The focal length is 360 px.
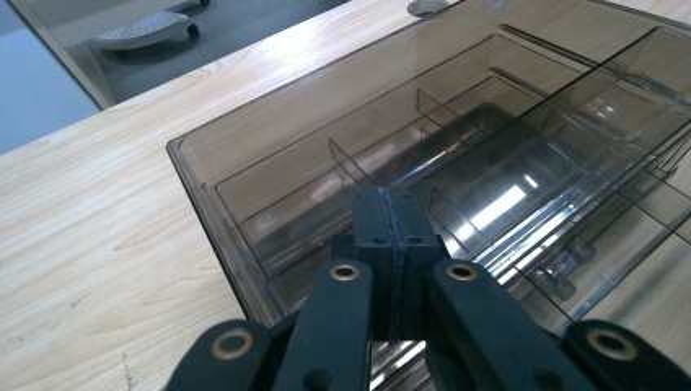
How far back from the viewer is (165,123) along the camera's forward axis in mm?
334

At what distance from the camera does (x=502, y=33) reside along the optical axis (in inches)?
9.57

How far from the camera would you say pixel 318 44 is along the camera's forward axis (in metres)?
0.388

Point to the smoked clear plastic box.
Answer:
[245, 175]

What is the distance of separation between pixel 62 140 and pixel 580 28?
43.0 centimetres

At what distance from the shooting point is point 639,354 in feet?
0.170

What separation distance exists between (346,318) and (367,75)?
175 mm

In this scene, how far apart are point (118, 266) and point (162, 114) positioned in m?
0.164

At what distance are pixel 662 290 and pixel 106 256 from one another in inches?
13.78

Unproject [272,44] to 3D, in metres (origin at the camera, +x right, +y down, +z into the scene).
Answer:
(-0.083, -0.171, 0.400)

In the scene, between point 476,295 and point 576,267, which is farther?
point 576,267

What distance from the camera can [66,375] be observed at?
0.665 feet

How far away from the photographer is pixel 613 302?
194 mm

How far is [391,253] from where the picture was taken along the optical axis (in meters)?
0.084

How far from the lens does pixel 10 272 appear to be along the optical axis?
0.251 meters

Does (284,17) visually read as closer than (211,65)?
No

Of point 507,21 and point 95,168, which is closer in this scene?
point 507,21

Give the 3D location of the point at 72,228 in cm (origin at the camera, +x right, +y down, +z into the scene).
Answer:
(-20.9, 2.6, 26.8)
